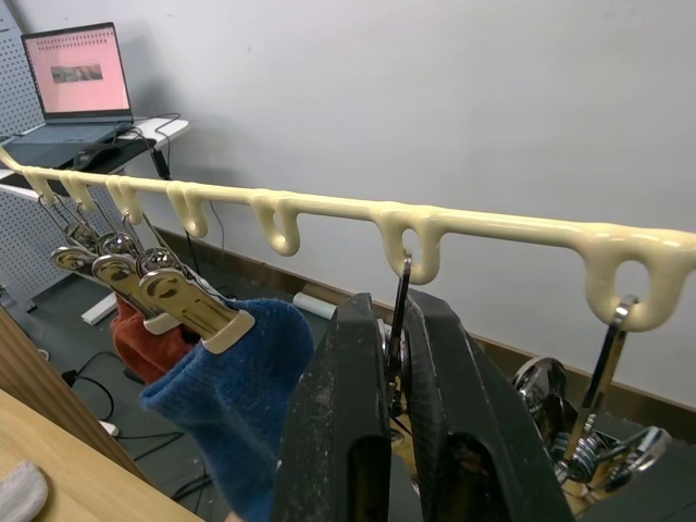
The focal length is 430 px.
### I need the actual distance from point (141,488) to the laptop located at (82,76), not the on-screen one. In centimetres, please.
114.1

